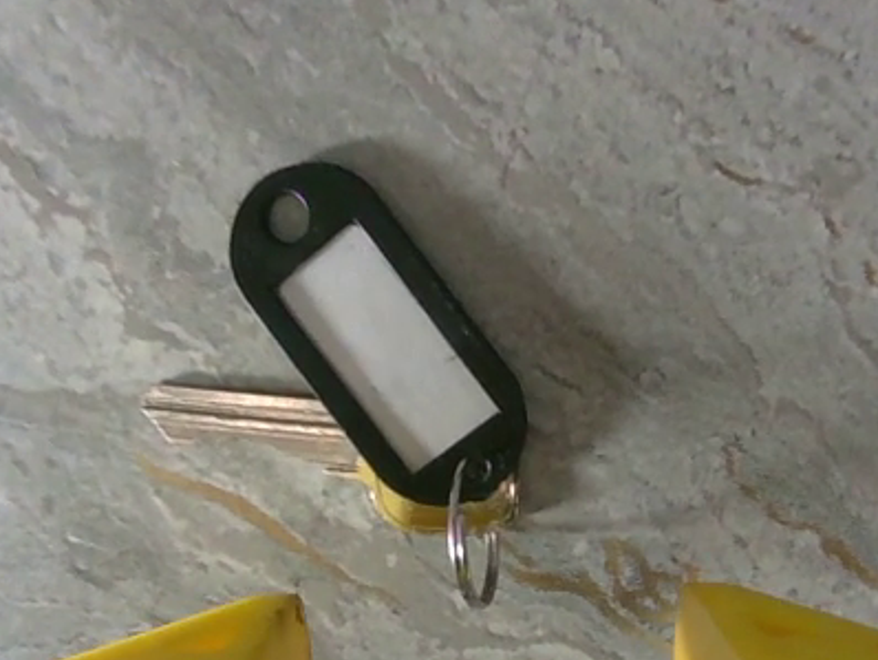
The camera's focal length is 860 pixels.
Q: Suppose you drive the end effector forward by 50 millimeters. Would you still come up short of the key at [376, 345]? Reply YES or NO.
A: NO
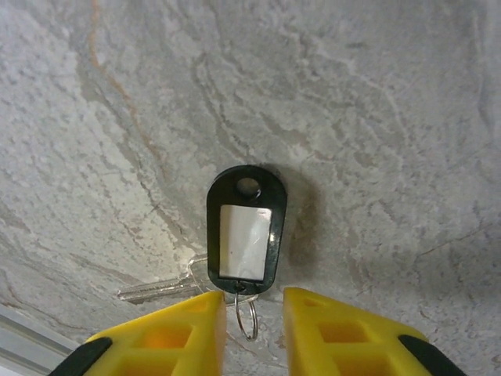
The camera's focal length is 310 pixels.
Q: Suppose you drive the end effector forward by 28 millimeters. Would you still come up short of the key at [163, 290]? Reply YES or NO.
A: NO
